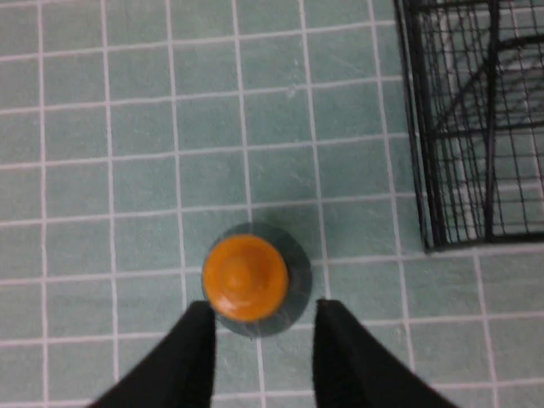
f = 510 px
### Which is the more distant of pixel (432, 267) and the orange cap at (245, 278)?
Pixel (432, 267)

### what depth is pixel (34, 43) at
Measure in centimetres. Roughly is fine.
38 cm

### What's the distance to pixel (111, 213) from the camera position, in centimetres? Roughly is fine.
35 cm

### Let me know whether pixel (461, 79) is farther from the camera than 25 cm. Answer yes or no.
Yes

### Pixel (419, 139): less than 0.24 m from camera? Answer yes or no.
No

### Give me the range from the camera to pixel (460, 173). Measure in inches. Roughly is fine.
14 in

